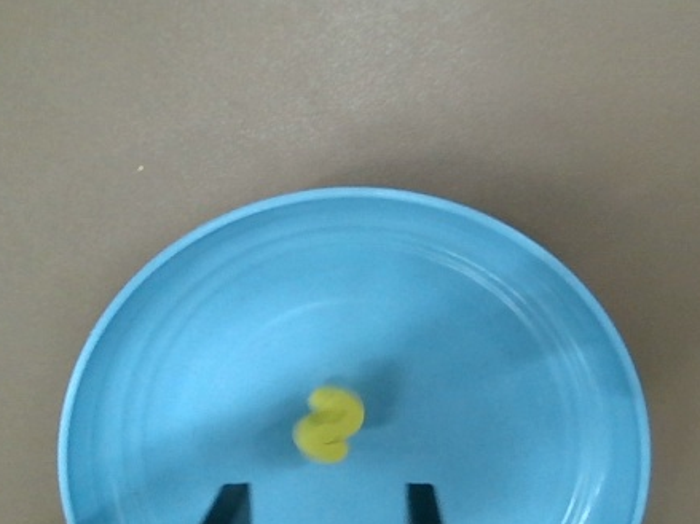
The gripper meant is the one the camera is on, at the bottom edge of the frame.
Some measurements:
1. Which way should the end effector shift to line up with the blue plate seen at x=520, y=357, left or right?
right
2. in the cam frame, jaws up or down toward the blue plate seen at x=520, y=357
up
3. Is the blue plate seen at x=520, y=357 still farther away than 7.9 cm along the line the tool tip is pointing? Return a boolean.
false
